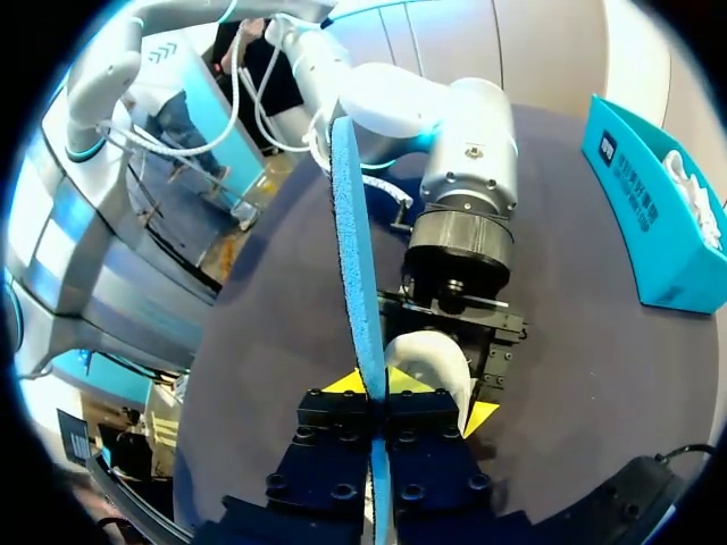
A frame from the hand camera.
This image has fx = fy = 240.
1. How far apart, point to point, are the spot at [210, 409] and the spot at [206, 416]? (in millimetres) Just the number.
18
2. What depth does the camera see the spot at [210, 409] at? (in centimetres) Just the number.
24.6
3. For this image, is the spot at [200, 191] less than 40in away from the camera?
No.
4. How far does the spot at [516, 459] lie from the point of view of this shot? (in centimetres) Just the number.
15.0
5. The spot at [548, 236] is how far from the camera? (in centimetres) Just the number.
25.2
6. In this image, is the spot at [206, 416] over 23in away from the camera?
No.
